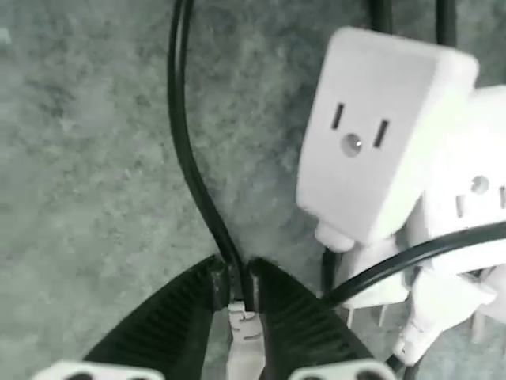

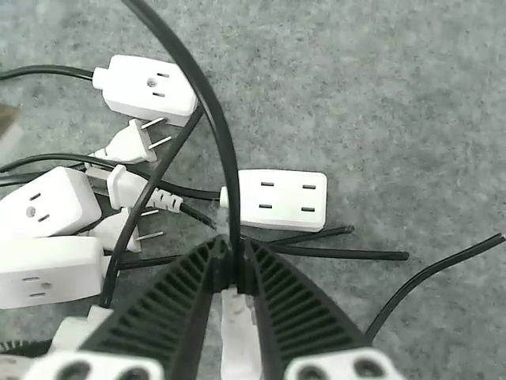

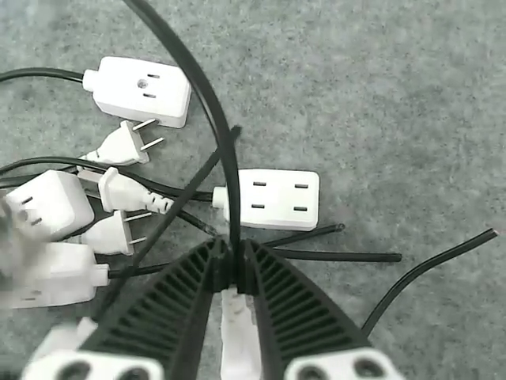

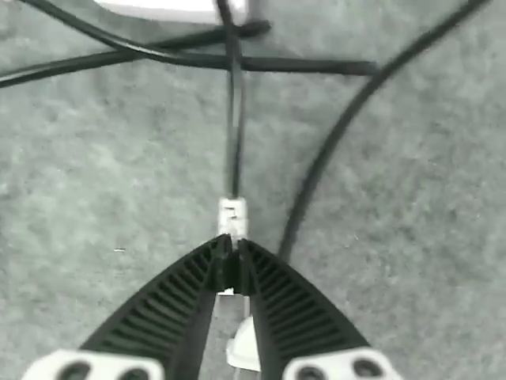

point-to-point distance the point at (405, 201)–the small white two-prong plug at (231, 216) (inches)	2.9
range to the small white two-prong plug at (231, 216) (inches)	5.3
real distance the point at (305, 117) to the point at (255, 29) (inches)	1.5
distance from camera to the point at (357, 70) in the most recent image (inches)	5.3
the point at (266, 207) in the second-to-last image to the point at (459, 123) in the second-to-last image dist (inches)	5.1
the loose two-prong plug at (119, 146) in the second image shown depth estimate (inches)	7.8
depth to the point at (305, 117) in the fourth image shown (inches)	5.5
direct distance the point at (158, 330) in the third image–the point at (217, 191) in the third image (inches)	4.4
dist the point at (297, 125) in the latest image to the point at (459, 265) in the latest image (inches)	3.7
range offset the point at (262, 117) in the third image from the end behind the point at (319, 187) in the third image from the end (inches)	1.2
